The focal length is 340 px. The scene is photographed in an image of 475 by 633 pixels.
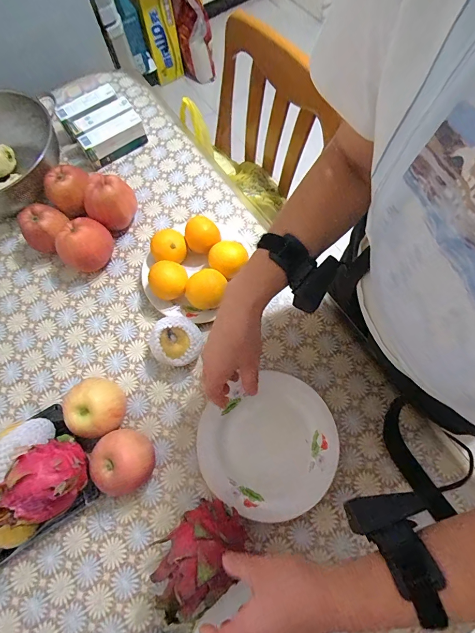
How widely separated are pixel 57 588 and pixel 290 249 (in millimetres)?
551

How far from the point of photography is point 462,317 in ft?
0.777

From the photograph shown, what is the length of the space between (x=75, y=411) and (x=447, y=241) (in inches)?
19.01

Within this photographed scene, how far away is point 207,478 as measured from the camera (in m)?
0.496

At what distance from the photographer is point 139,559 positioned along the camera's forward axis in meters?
0.475

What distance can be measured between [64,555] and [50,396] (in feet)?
0.757

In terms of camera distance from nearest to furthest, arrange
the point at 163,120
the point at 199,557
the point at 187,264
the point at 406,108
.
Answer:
the point at 406,108 < the point at 199,557 < the point at 187,264 < the point at 163,120

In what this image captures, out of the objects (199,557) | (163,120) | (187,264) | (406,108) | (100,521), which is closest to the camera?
(406,108)

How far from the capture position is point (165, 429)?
0.534 metres

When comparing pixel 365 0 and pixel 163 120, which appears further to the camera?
pixel 163 120

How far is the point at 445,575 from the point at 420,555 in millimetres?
21

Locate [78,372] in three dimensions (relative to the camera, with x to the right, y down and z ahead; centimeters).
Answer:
(-26.8, 9.4, 57.6)

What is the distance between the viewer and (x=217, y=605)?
40.5cm

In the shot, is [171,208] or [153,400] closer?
[153,400]

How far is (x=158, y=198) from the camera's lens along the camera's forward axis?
693 mm

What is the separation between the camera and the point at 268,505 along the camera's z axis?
0.473 meters

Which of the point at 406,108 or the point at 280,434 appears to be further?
the point at 280,434

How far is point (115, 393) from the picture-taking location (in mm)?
504

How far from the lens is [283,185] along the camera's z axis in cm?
96.3

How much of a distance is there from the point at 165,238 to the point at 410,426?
0.497m

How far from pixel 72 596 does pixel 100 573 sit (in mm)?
44

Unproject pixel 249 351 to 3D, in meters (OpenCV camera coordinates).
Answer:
(0.014, 0.042, 0.406)

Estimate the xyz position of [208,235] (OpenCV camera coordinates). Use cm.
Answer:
(-5.0, -14.0, 58.9)
